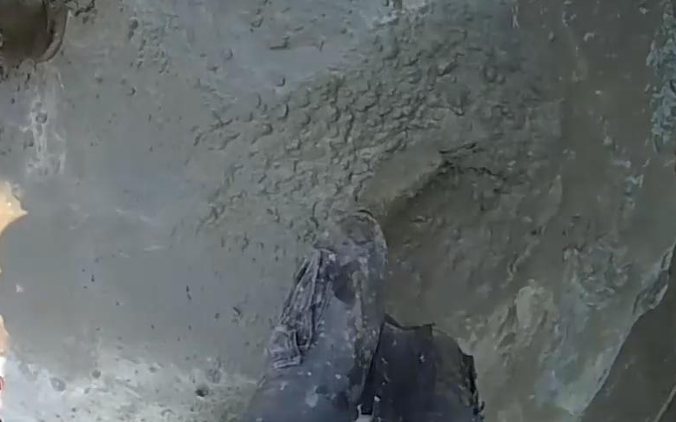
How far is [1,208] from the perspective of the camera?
109.1 centimetres

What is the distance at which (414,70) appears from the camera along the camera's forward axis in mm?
1026

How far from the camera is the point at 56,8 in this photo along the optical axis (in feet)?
3.072

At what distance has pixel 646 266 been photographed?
3.638 ft

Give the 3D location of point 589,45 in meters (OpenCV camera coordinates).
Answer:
(0.533, -0.356, 0.999)

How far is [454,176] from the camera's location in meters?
1.057

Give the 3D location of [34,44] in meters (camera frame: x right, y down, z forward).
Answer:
(-0.581, -0.357, 0.913)

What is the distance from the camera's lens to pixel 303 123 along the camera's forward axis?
1.059 metres

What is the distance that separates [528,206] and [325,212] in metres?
0.438

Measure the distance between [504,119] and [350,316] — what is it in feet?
2.098

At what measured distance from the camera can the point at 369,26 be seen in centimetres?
99.4

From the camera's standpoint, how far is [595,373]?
1.183m

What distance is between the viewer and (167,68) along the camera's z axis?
1.021 meters

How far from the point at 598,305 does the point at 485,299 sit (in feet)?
0.968

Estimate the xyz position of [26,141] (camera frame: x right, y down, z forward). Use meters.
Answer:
(-0.685, -0.178, 1.051)
